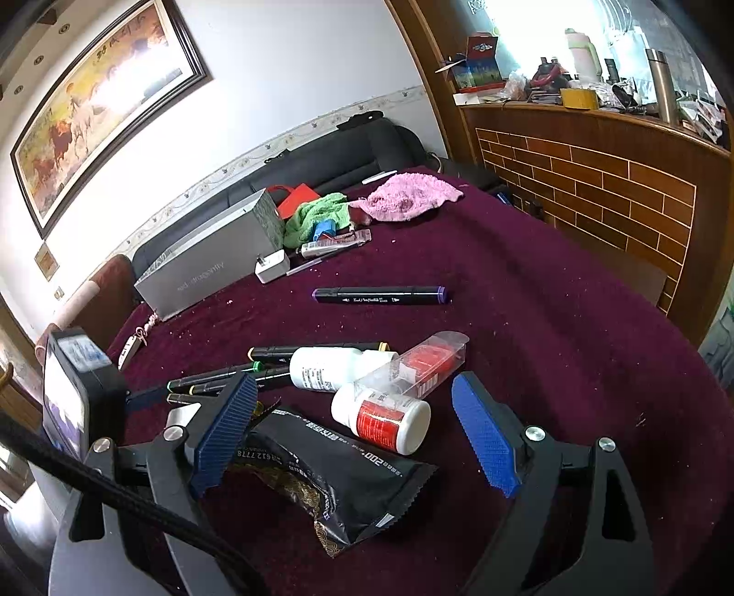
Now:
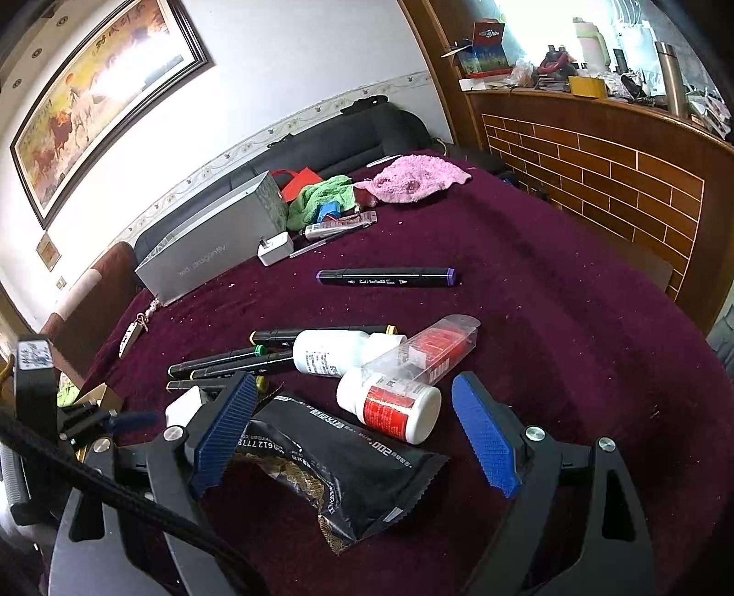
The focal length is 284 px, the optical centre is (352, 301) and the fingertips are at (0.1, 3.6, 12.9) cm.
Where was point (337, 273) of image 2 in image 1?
[333, 292]
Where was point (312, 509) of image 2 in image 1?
[308, 516]
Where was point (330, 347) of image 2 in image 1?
[325, 363]
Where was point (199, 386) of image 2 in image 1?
[199, 401]
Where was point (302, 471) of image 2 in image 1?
[298, 481]
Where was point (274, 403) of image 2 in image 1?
[272, 416]
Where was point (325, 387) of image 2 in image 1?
[320, 402]
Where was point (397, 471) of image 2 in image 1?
[389, 479]
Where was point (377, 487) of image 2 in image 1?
[369, 495]
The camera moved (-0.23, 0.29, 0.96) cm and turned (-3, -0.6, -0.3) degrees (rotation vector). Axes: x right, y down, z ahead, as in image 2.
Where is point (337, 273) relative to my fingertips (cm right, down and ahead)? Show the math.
Match in image 1: (333, 292)
Lens distortion: small
Without the rotation = (333, 292) rotated by (3, 0.6, 0.3) degrees = (336, 277)
Shift in y = 277 - 273 = 4 px, too small to triangulate
Estimated depth ≈ 28.4 cm
Right of the camera = (x - centre x) · depth / focal length = (337 - 352) · 28.4 / 284 = -1.5 cm
Down from the camera = (y - centre y) · depth / focal length = (273 - 301) · 28.4 / 284 = -2.8 cm
From the fingertips = (right, down, depth) - fingertips = (-1.5, -2.8, 28.4) - (0.1, 3.6, 12.9) = (-1.6, -6.4, 15.5) cm
Would closing now pinch that exact spot? no
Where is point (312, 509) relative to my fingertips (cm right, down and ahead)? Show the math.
Match in image 1: (308, 516)
Lens distortion: too large to triangulate
Estimated depth ≈ 13.3 cm
Right of the camera ≈ -2.4 cm
Down from the camera ≈ 12.3 cm
From the fingertips = (right, down, depth) - fingertips = (-2.4, 12.3, 13.3) - (0.1, 3.6, 12.9) = (-2.5, 8.7, 0.4) cm
Would closing now pinch that exact spot? no
